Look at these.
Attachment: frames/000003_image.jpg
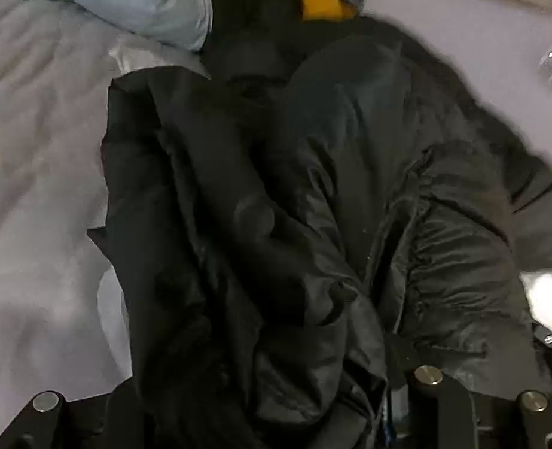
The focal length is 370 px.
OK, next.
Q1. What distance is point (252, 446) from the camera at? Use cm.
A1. 6.7 cm

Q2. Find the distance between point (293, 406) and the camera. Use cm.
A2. 6.9 cm

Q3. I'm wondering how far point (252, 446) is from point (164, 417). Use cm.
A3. 1.9 cm

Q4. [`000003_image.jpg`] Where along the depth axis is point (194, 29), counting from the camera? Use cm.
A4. 52.1 cm

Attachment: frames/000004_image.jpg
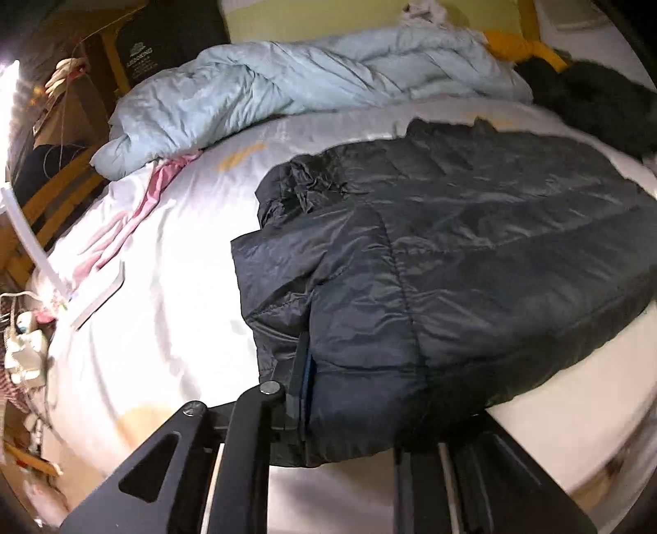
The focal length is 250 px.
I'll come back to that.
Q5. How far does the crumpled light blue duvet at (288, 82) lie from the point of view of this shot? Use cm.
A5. 56.0 cm

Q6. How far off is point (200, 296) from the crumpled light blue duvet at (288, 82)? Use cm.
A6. 65.7 cm

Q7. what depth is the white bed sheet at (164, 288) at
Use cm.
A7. 24.2 cm

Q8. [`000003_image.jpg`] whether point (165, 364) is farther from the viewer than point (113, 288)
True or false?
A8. False

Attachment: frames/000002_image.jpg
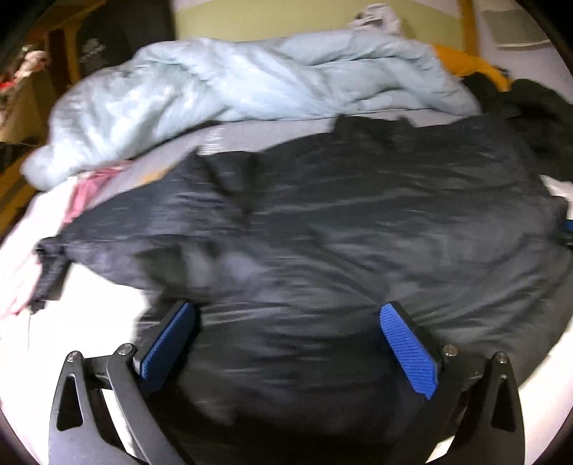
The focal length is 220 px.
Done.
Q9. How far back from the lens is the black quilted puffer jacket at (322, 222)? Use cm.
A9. 16.6 cm

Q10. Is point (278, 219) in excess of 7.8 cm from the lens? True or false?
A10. True

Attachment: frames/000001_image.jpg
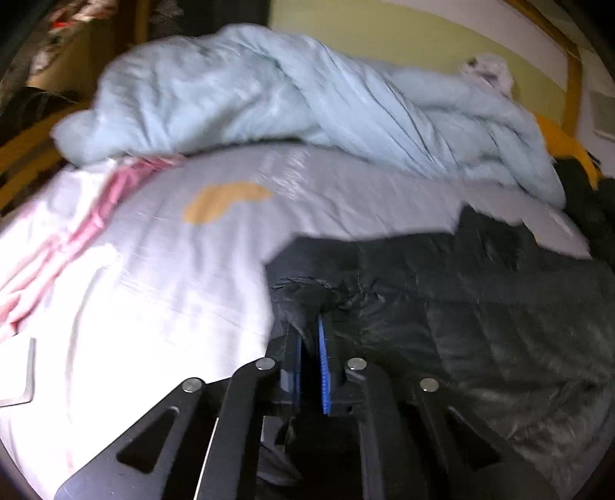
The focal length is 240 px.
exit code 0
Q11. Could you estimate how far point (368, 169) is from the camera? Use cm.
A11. 44.6 cm

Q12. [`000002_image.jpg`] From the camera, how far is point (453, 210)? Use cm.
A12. 15.3 cm

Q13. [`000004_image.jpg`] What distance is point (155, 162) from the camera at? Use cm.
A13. 50.0 cm

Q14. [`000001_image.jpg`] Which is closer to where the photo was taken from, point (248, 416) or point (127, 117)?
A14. Point (248, 416)

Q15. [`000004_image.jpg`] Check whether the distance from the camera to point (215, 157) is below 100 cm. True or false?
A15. True

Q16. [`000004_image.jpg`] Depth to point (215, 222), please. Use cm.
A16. 31.3 cm

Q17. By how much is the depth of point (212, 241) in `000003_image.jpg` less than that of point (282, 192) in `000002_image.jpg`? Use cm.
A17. 12.1 cm

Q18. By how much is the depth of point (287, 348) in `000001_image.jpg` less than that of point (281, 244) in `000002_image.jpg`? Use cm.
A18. 6.2 cm

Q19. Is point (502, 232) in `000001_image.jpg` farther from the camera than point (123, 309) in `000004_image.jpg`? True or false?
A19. True

